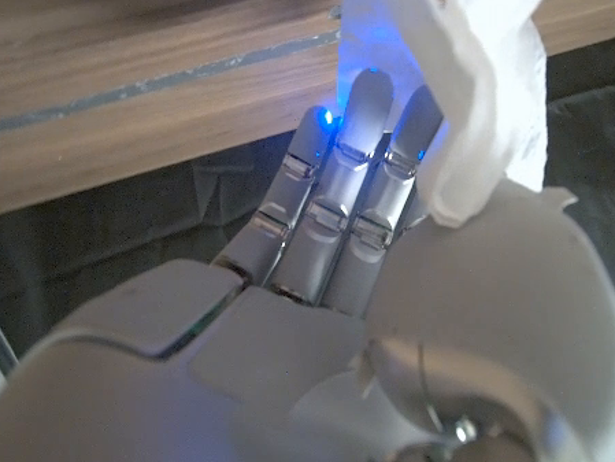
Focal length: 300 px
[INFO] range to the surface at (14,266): 558 millimeters
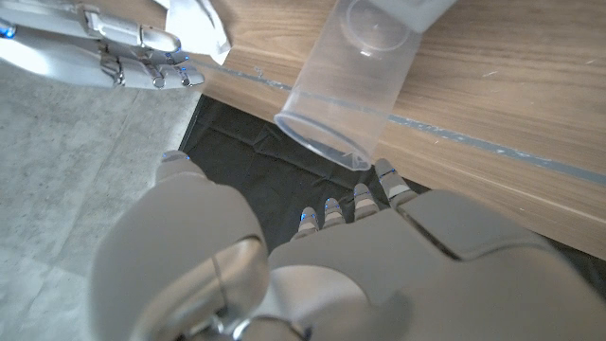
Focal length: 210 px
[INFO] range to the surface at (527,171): 231 millimeters
